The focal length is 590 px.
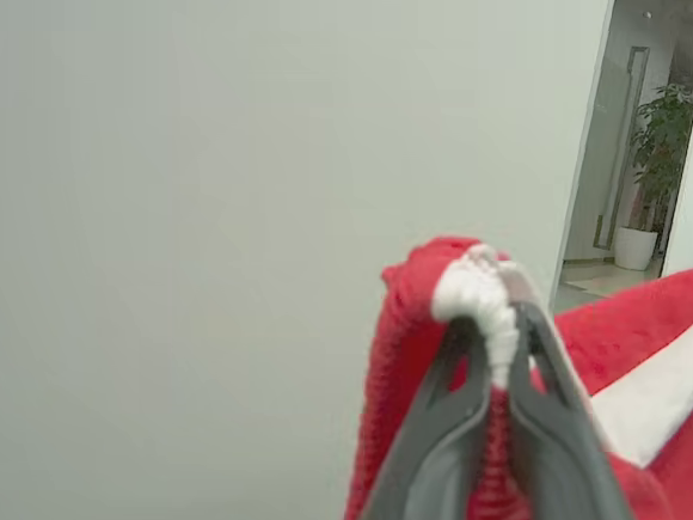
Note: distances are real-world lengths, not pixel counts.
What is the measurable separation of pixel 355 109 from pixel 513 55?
0.309 m

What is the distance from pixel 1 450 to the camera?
51.1 centimetres

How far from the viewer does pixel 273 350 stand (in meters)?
0.662

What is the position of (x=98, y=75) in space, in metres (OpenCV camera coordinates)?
(-0.185, -0.141, 0.499)

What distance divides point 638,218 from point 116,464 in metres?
4.776

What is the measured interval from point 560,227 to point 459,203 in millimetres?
300

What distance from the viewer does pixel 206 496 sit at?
0.646 m

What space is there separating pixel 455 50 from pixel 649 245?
4462mm

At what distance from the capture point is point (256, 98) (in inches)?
23.09

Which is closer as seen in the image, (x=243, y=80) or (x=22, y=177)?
(x=22, y=177)

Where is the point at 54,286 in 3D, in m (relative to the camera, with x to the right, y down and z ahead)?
(-0.224, 0.022, 0.511)

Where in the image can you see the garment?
[670,403]

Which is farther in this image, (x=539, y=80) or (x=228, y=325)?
(x=539, y=80)

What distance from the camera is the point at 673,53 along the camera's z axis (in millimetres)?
4211

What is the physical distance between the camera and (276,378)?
2.207 ft

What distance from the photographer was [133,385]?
56.9 cm

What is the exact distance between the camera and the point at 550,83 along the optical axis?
0.904 m
